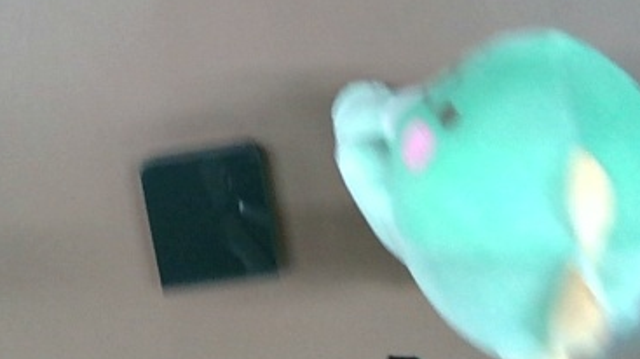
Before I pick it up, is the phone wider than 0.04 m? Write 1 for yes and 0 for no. 1
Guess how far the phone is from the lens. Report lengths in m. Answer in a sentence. The phone sits about 0.399 m away.
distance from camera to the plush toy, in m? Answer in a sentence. It's about 0.224 m away.
